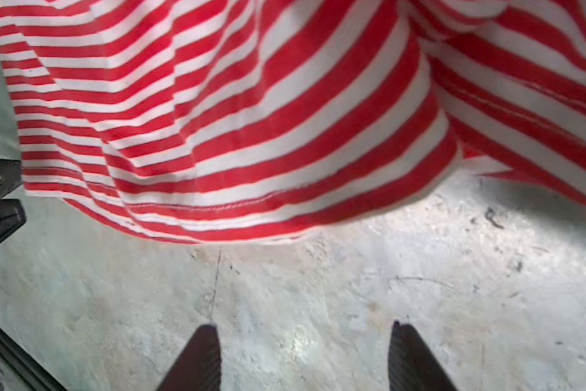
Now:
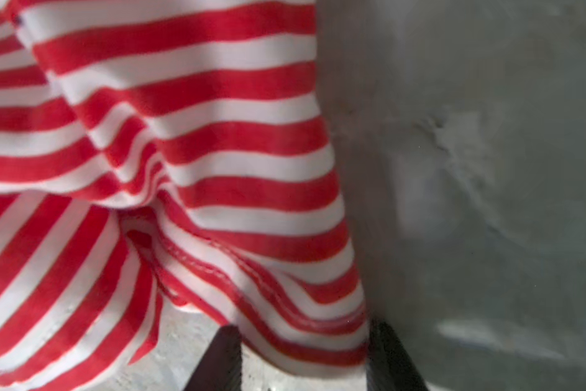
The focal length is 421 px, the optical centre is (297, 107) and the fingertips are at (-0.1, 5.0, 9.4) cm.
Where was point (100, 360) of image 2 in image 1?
[415, 180]
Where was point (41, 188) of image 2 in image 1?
out of view
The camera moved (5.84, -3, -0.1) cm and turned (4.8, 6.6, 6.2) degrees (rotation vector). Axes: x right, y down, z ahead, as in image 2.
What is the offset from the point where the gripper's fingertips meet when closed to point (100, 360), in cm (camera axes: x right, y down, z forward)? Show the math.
Match in image 1: (415, 180)
Lens distortion: small
Without the rotation = (415, 180) rotated by (-4.8, -6.6, -6.2) degrees = (375, 204)
Shift in x = 375 - 100 = 275 px
Pixels from centre = 375 - 297 = 78 px
Depth = (focal length * move right - pixels from centre * move ahead) / shift = (421 * 5.84 - 78 * (-0.1)) / 275 = (2458.64 - (-7.8)) / 275 = 2466.44 / 275 = 9.0 cm
Right of the camera ~ -4.2 cm
Down from the camera ~ 5.1 cm
Offset = (right, down, depth) - fingertips = (-4.2, 5.1, 9.0) - (-0.1, 5.0, 9.4) = (-4.1, 0.1, -0.4) cm
Between the fingers? maybe
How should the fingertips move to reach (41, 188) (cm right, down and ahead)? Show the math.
Match in image 1: out of view, so can't triangulate
Depth by eye ~ 7.9 cm
Right of the camera = (x - centre x) * depth / focal length = (41 - 297) * 7.9 / 421 = -4.8 cm
Down from the camera = (y - centre y) * depth / focal length = (188 - 107) * 7.9 / 421 = 1.5 cm
Offset = (right, down, depth) - fingertips = (-4.8, 1.5, 7.9) - (-0.1, 5.0, 9.4) = (-4.7, -3.5, -1.5) cm
Between the fingers? no
